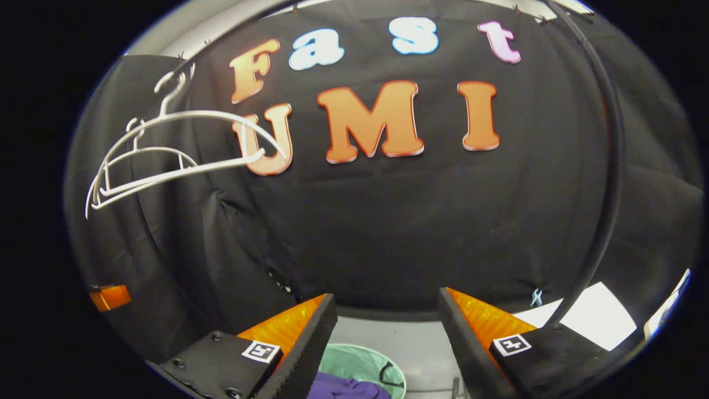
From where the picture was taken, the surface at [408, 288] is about 105.9 cm away.
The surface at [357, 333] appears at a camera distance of 115.6 cm.
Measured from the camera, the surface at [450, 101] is 68.3 cm away.
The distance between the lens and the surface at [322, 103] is 78.9 cm.
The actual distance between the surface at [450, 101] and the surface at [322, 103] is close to 50.4 cm.
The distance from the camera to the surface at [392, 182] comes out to 82.0 cm.
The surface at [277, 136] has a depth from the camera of 86.0 cm.
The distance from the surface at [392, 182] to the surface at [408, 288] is 69.0 cm.
